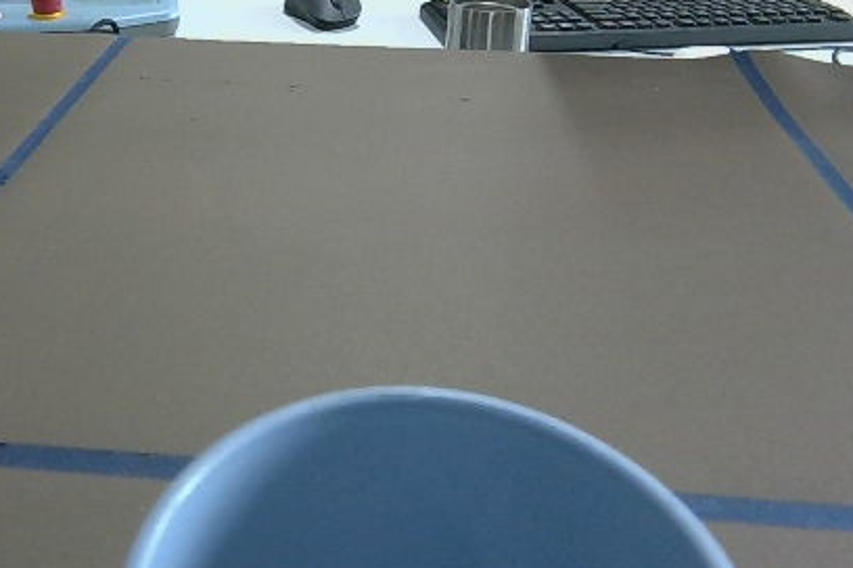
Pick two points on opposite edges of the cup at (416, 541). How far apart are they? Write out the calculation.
Actual span ≈ 7.7 cm
Endpoints: (136, 541), (716, 541)
Span in pixels = 716 - 136 = 580 px
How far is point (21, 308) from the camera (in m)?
0.36
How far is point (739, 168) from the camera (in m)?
0.48
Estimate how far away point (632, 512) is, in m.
0.14
